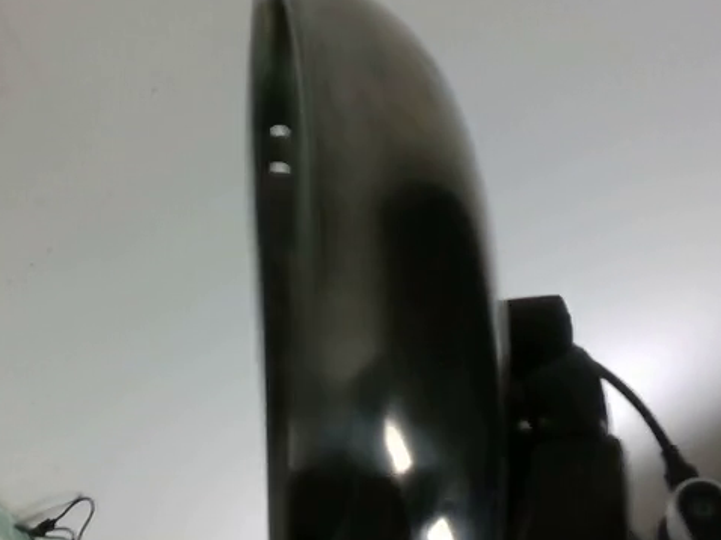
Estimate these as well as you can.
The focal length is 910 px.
Q: Tell me the distance between the spot at pixel 439,36 and the spot at pixel 94,524.
(A) 65.4 cm
(B) 36.2 cm
A: (A) 65.4 cm
Q: Judging by depth only, is the spot at pixel 41,536 nearer to the viewer than the spot at pixel 439,36?
(A) No
(B) Yes
A: (A) No
Q: Could you estimate how far the spot at pixel 94,524 is from the camera?
(A) 65.2 cm
(B) 43.6 cm
(C) 97.6 cm
(D) 29.1 cm
A: (C) 97.6 cm
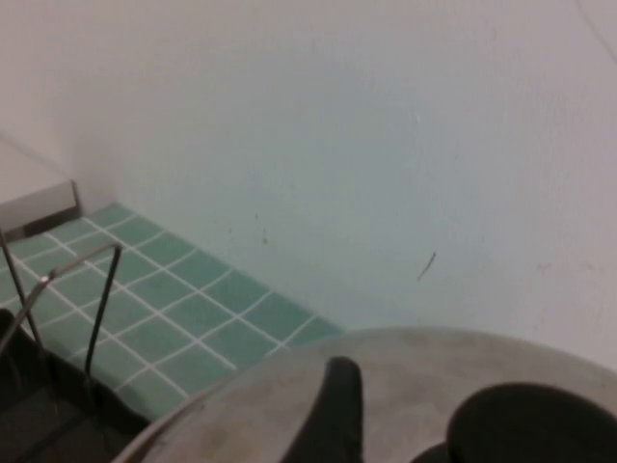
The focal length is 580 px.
Q: Tell me the distance between the spot at pixel 590,216 and the spot at pixel 434,95.
(A) 11.1 cm
(B) 6.6 cm
A: (A) 11.1 cm
Q: Judging by depth only, is the spot at pixel 27,226 nearer to the viewer than the spot at pixel 434,95?
(A) No
(B) Yes
A: (A) No
Q: Could you estimate how far the spot at pixel 295,289 is from the camera?
(A) 51.2 cm
(B) 12.9 cm
(C) 6.5 cm
(D) 25.7 cm
A: (A) 51.2 cm
